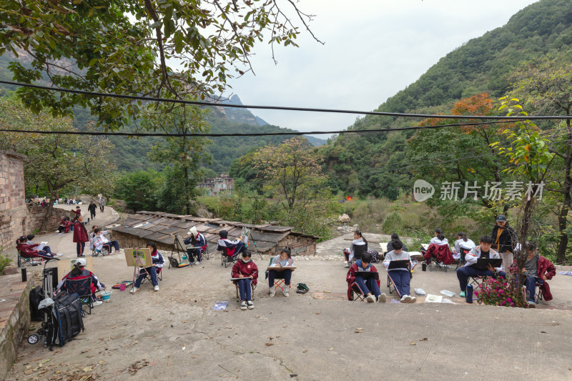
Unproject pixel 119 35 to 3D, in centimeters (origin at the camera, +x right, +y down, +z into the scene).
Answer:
(-303, -283, 534)

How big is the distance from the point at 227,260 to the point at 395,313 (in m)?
5.72

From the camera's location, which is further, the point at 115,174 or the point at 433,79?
the point at 433,79

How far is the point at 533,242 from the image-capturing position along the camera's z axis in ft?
19.5

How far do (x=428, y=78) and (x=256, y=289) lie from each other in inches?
1800

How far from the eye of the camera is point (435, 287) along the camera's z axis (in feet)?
23.7

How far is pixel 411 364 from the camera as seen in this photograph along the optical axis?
138 inches

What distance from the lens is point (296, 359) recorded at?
381cm

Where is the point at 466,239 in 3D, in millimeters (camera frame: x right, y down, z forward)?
(5336, 1458, 8656)

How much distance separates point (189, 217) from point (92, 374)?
11933 mm

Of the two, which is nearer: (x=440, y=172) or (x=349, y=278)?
(x=349, y=278)

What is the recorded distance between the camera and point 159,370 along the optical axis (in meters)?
3.71

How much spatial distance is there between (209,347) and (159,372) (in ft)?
2.45

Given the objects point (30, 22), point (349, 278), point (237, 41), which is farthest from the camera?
point (349, 278)

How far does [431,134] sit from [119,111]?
16758mm

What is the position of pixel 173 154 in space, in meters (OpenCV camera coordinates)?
(-9.14, -2.96, 23.77)

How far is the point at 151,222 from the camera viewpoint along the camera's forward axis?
15945 millimetres

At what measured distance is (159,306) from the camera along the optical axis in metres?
6.21

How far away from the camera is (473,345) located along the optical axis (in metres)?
3.84

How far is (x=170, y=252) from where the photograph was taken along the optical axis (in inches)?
499

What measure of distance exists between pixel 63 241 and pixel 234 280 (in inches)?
597

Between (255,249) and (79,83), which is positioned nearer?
(79,83)

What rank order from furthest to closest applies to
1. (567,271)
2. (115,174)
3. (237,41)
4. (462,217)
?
(115,174), (462,217), (567,271), (237,41)
